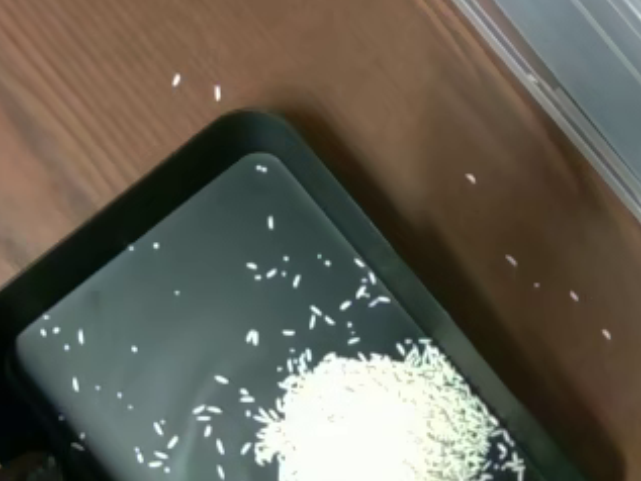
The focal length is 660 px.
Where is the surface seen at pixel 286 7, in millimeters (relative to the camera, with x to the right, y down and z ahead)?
(-18, -122, 345)

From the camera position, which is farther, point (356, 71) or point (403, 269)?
point (356, 71)

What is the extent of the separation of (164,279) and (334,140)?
4.32 inches

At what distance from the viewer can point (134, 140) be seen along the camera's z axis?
338mm

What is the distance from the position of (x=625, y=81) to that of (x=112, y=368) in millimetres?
270

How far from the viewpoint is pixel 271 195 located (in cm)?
33.1

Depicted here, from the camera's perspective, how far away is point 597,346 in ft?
1.065

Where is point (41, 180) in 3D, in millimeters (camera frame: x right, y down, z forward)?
(-139, -30, 335)

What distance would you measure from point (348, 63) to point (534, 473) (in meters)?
0.227

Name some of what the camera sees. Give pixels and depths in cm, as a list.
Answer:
- black tray (108, 352): 32.2 cm

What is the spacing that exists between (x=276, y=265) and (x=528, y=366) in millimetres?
136

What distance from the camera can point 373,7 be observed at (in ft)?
1.132

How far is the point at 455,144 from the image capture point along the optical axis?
33.7cm

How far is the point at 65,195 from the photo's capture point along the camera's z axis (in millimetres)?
335

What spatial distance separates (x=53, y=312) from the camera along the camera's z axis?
0.324 m

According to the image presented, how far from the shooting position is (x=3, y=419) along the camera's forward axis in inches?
11.86
